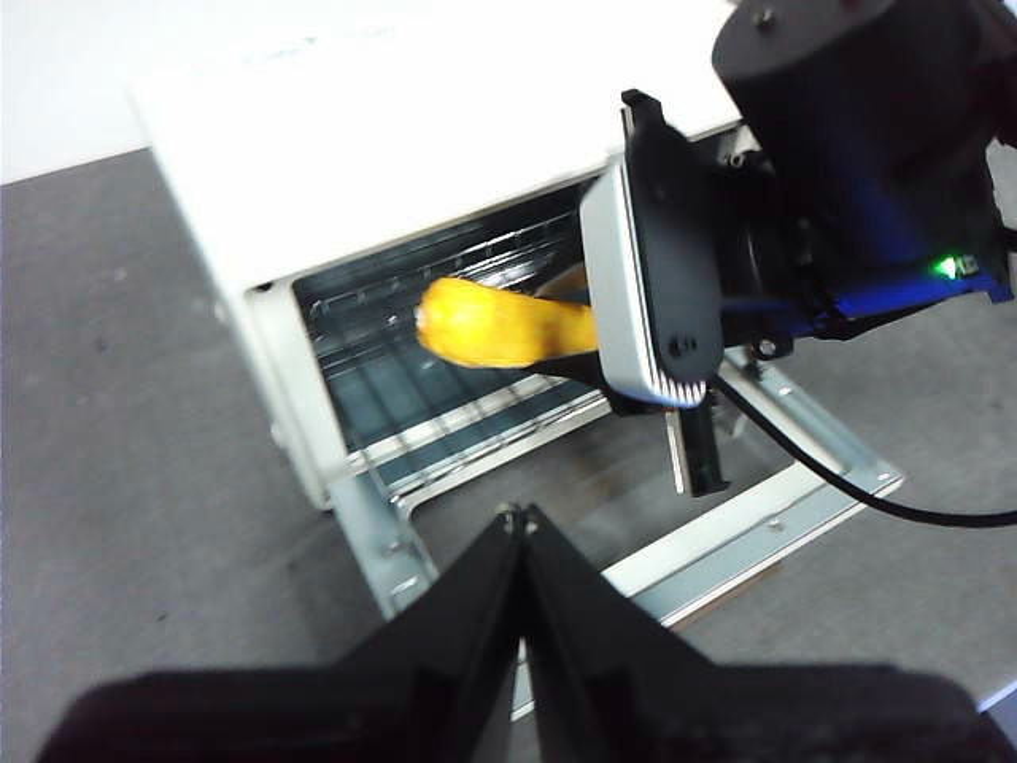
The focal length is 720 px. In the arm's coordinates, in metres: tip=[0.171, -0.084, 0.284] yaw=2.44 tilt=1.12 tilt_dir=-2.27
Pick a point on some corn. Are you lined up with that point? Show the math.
Corn: at (501, 326)
Going straight down, the gripper lands: below the picture
Offset right in the picture ≈ -0.009 m
Offset up in the picture ≈ 0.143 m
Picture right, in the arm's axes = (cos(yaw), sin(yaw)) = (cos(2.44), sin(2.44)) = (-0.764, 0.645)
Picture up, in the arm's axes = (-sin(yaw), cos(yaw)) = (-0.645, -0.764)
Move = offset right × picture right + offset up × picture up = -0.009 × (-0.764, 0.645) + 0.143 × (-0.645, -0.764) = (-0.085, -0.115) m
Target = tip + move = (0.171, -0.084) + (-0.085, -0.115) = (0.086, -0.199) m
Distance to move = √((-0.085)² + (-0.115)²) = 0.143 m
Lined up (within 0.02 m)? 0.143 ≥ 0.02, so no
